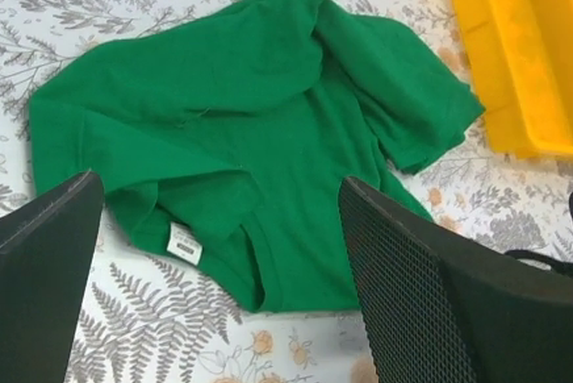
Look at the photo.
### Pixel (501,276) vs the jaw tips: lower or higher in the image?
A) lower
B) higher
A) lower

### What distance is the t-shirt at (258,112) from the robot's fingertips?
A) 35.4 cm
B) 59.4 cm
A) 35.4 cm

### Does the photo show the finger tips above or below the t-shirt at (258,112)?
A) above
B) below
B) below

